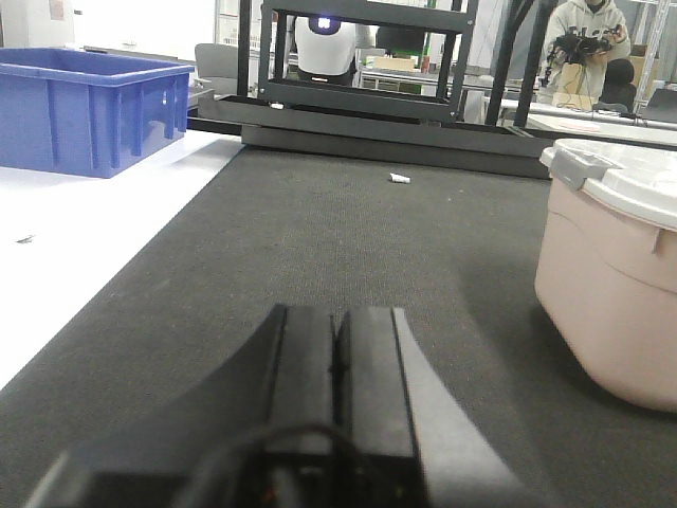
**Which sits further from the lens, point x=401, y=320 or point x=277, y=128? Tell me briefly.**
Farther: point x=277, y=128

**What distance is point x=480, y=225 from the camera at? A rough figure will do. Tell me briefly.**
That's 0.73 m.

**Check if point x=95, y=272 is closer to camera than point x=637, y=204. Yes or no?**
no

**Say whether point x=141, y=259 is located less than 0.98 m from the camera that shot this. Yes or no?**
yes

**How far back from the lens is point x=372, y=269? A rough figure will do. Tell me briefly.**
Approximately 0.55 m.

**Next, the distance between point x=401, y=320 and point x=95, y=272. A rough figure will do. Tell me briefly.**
They're about 0.44 m apart.

